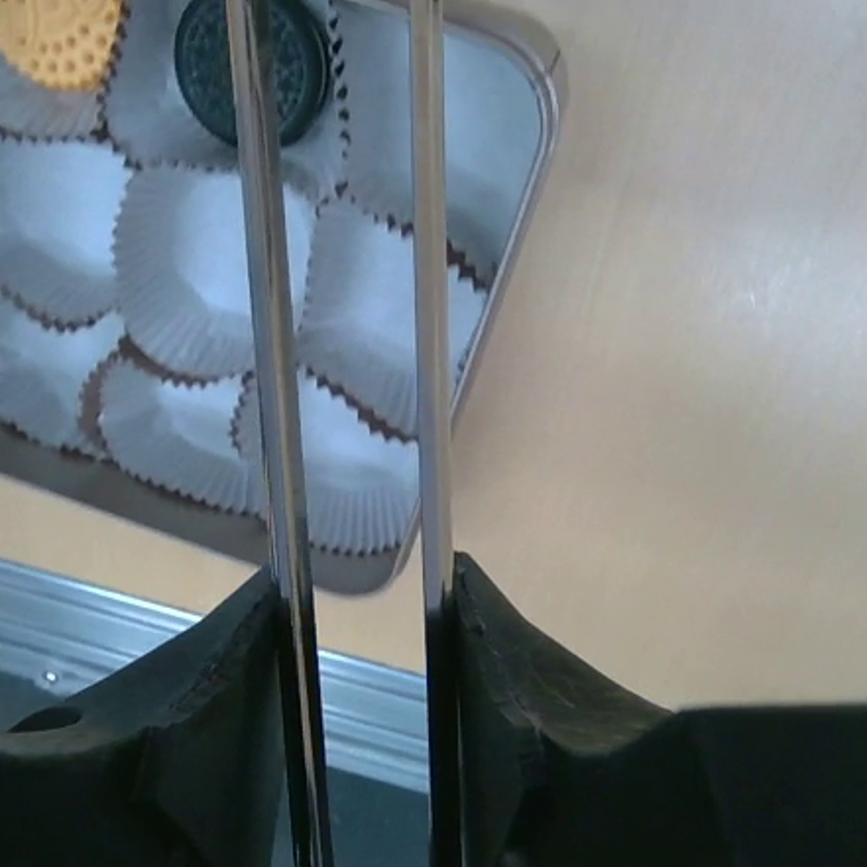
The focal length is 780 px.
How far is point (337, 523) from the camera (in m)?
0.297
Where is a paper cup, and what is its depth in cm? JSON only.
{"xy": [34, 205], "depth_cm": 27.2}
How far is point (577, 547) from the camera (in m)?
0.309
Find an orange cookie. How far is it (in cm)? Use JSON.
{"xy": [56, 38], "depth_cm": 22.9}
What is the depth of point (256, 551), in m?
0.281
